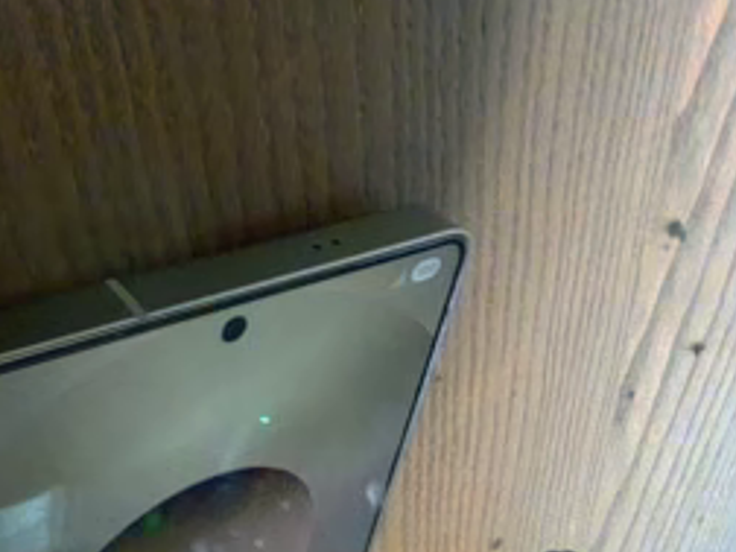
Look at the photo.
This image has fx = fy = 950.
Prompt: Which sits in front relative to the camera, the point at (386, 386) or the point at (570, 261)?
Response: The point at (386, 386), it seems.

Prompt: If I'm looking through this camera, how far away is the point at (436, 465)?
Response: Somewhere near 19.0cm.

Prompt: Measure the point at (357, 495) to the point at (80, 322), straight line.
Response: Somewhere around 7.1cm.

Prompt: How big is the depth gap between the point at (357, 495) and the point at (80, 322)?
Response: Roughly 5.9cm.

